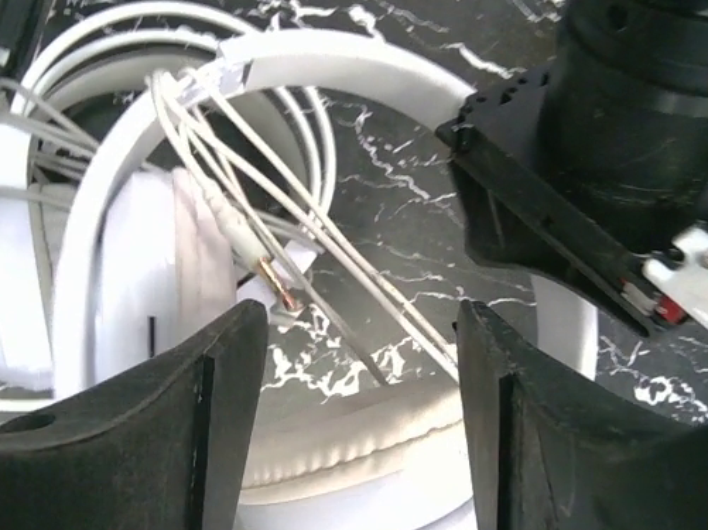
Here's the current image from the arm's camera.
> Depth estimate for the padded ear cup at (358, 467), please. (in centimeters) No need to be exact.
18
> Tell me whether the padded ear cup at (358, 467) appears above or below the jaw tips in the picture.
below
